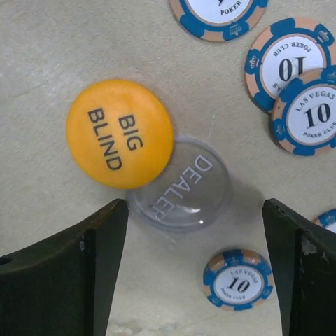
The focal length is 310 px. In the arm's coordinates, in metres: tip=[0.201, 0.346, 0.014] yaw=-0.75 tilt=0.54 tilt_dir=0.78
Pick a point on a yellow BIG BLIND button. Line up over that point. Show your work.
Yellow BIG BLIND button: pixel (120, 134)
Spot straight below the gripper: (194, 201)
Gap right in the picture ~ -0.033 m
Gap up in the picture ~ 0.037 m
Picture right, in the arm's axes = (cos(yaw), sin(yaw)) = (cos(-0.75), sin(-0.75)) = (0.732, -0.682)
Picture up, in the arm's axes = (-sin(yaw), cos(yaw)) = (0.682, 0.732)
Move = gap right * picture right + gap up * picture up = -0.033 * (0.732, -0.682) + 0.037 * (0.682, 0.732) = (0.001, 0.050) m
Target = tip + move = (0.201, 0.346) + (0.001, 0.050) = (0.202, 0.396) m
Distance to move = sqrt(0.001**2 + 0.050**2) = 0.050 m
Lined up to begin with (within 0.02 m)? 0.050 >= 0.02, so no
